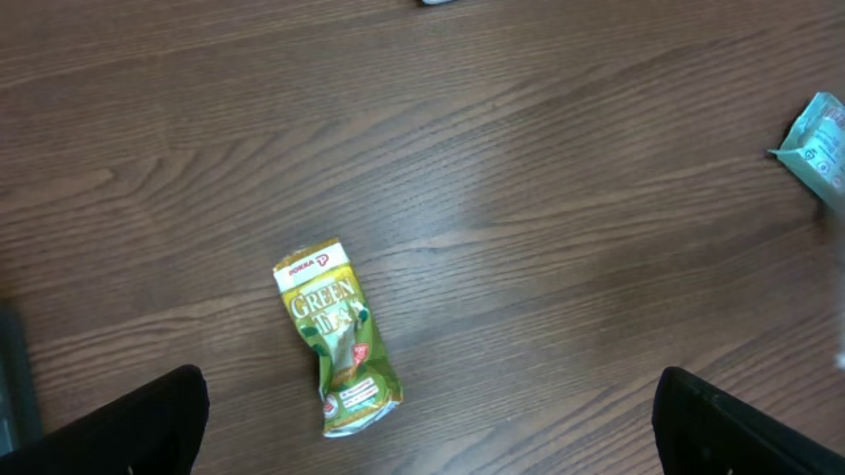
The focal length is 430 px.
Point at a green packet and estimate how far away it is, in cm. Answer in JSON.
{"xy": [324, 298], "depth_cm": 30.1}
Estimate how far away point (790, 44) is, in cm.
44.1
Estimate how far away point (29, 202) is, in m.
0.327
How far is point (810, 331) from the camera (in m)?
0.395
